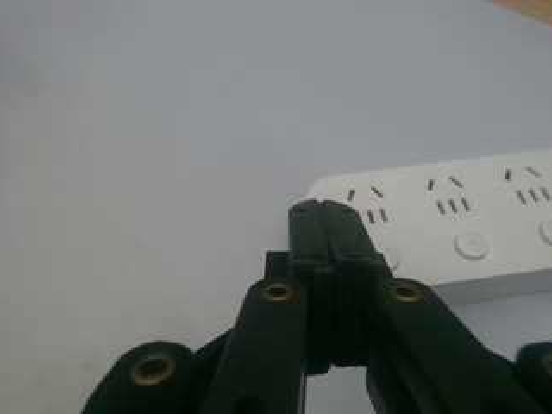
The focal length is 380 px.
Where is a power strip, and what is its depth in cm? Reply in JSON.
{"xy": [509, 221], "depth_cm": 17.9}
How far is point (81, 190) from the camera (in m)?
0.240
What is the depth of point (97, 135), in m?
0.267
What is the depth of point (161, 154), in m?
0.254
